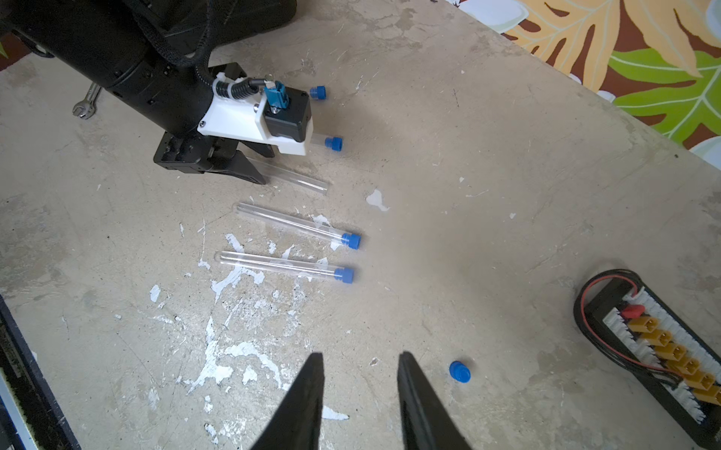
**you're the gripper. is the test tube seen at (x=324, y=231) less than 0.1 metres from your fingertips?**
No.

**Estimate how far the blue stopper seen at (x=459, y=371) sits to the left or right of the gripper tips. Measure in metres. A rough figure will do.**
Estimate: 0.10 metres right.

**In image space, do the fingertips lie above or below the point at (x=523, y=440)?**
The fingertips appear above the point at (x=523, y=440) in the image.

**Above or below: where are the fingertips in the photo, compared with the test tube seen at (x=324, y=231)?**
In the photo, the fingertips are below the test tube seen at (x=324, y=231).

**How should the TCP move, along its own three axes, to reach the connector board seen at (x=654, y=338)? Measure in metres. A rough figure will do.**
Move the gripper 0.28 metres right, 0.11 metres down and 0.11 metres forward.

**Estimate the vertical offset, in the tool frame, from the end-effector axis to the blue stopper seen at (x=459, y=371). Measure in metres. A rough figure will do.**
The up/down move of the end effector in its own frame that lines it up with the blue stopper seen at (x=459, y=371) is 0.14 metres down.

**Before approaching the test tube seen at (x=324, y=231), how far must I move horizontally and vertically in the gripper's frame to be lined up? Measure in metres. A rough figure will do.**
The sideways and vertical offset from the gripper's axis to the test tube seen at (x=324, y=231) is 0.04 metres left and 0.06 metres down.

